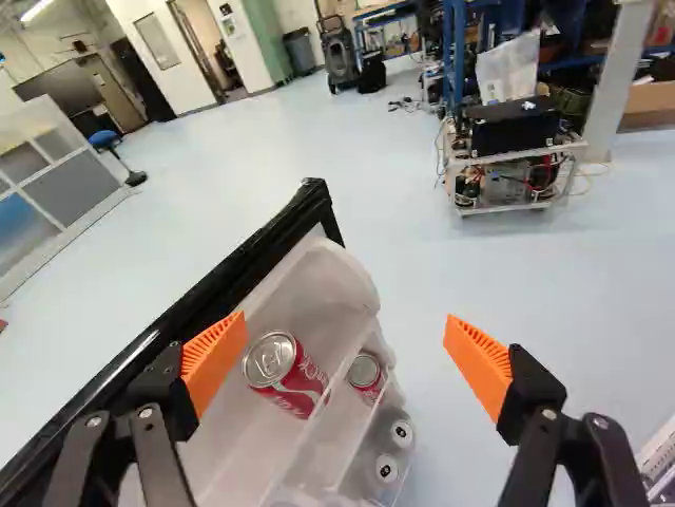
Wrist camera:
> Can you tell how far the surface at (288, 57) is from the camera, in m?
5.950
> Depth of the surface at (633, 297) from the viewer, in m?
0.860
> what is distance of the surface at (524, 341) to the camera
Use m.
0.861
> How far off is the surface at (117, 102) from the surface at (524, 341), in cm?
889.2
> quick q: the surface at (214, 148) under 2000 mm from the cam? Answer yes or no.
no
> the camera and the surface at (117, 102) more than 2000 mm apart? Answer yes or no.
yes
